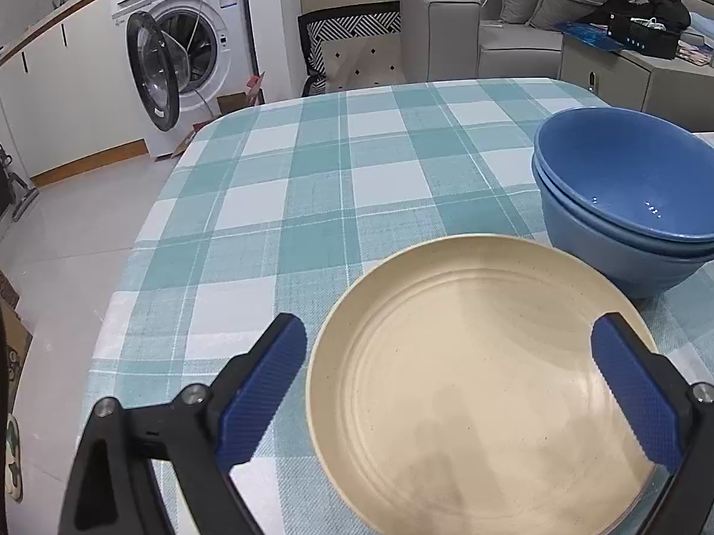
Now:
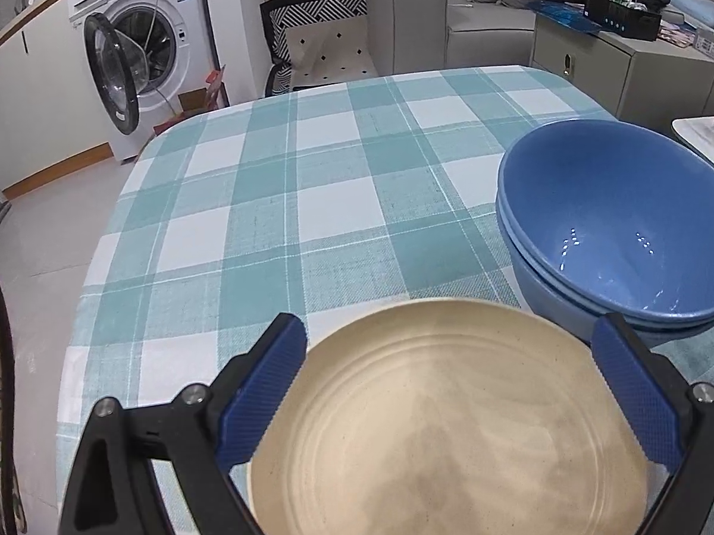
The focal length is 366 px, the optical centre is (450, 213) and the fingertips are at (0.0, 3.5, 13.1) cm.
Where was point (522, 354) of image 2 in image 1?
[553, 288]
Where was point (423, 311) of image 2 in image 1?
[469, 245]
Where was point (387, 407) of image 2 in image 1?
[437, 328]
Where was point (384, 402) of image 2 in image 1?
[435, 323]
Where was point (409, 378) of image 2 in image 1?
[459, 303]
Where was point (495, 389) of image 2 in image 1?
[531, 317]
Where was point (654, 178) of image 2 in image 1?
[666, 157]
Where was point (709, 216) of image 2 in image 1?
[710, 186]
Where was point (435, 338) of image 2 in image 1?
[480, 271]
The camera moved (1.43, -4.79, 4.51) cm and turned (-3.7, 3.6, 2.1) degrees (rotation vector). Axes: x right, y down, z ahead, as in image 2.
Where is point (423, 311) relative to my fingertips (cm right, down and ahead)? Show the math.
Same point in image 1: (469, 245)
Lens distortion: small
Corrected for the turn = (469, 245) rotated by (3.7, -3.6, -2.1) degrees = (447, 221)
Parallax in y = 221 − 311 = -90 px
Pixels from centre = 221 − 213 = 8 px
Depth = (focal length × move down − pixels from centre × move ahead) ÷ parallax = (366 × (-4.79) − 8 × 4.51) ÷ (-90) = (-1753.14 − 36.08) ÷ (-90) = -1789.22 ÷ (-90) = 19.9 cm
Right of the camera ≈ -1.5 cm
Down from the camera ≈ 5.5 cm
From the fingertips = (right, down, depth) − fingertips = (-1.5, 5.5, 19.9) − (0.0, 3.5, 13.1) = (-1.5, 2.0, 6.8) cm
Between the fingers? no
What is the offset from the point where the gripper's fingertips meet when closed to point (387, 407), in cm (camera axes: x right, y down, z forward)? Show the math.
Same point in image 1: (437, 328)
Lens distortion: too large to triangulate
Estimated depth ≈ 17.8 cm
Right of the camera ≈ -3.5 cm
Down from the camera ≈ 10.7 cm
From the fingertips = (right, down, depth) − fingertips = (-3.5, 10.7, 17.8) − (0.0, 3.5, 13.1) = (-3.5, 7.2, 4.7) cm
Between the fingers? no
